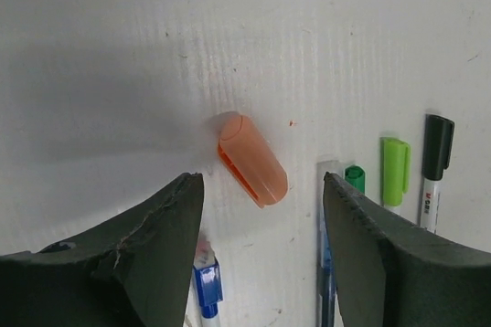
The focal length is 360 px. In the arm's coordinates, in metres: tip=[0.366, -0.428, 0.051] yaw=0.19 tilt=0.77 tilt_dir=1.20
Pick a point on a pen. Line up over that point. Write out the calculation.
Pen: at (439, 131)
Spot straight below the gripper: (253, 174)
Offset right in the picture ≈ 0.127 m
Offset up in the picture ≈ 0.005 m
Picture right, in the arm's axes = (cos(yaw), sin(yaw)) = (cos(0.19), sin(0.19)) = (0.982, 0.189)
Picture up, in the arm's axes = (-sin(yaw), cos(yaw)) = (-0.189, 0.982)
Move = offset right × picture right + offset up × picture up = 0.127 × (0.982, 0.189) + 0.005 × (-0.189, 0.982) = (0.124, 0.029) m
Target = tip + move = (0.366, -0.428) + (0.124, 0.029) = (0.490, -0.399) m
Distance to move = √(0.124² + 0.029²) = 0.127 m
Lined up already (within 0.02 m)? 0.127 ≥ 0.02, so no
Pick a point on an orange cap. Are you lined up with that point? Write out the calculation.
Orange cap: at (246, 155)
Spot straight below the gripper: (253, 174)
Offset right in the picture ≈ -0.003 m
Offset up in the picture ≈ 0.009 m
Picture right, in the arm's axes = (cos(yaw), sin(yaw)) = (cos(0.19), sin(0.19)) = (0.982, 0.189)
Picture up, in the arm's axes = (-sin(yaw), cos(yaw)) = (-0.189, 0.982)
Move = offset right × picture right + offset up × picture up = -0.003 × (0.982, 0.189) + 0.009 × (-0.189, 0.982) = (-0.005, 0.008) m
Target = tip + move = (0.366, -0.428) + (-0.005, 0.008) = (0.361, -0.420) m
Distance to move = √((-0.005)² + 0.008²) = 0.009 m
Lined up (within 0.02 m)? 0.009 < 0.02, so yes
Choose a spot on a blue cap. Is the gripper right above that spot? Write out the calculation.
Blue cap: at (208, 277)
Spot straight below the gripper: (253, 174)
Offset right in the picture ≈ -0.020 m
Offset up in the picture ≈ -0.052 m
Picture right, in the arm's axes = (cos(yaw), sin(yaw)) = (cos(0.19), sin(0.19)) = (0.982, 0.189)
Picture up, in the arm's axes = (-sin(yaw), cos(yaw)) = (-0.189, 0.982)
Move = offset right × picture right + offset up × picture up = -0.020 × (0.982, 0.189) + (-0.052) × (-0.189, 0.982) = (-0.010, -0.055) m
Target = tip + move = (0.366, -0.428) + (-0.010, -0.055) = (0.356, -0.483) m
Distance to move = √((-0.010)² + (-0.055)²) = 0.056 m
Lined up (within 0.02 m)? 0.056 ≥ 0.02, so no
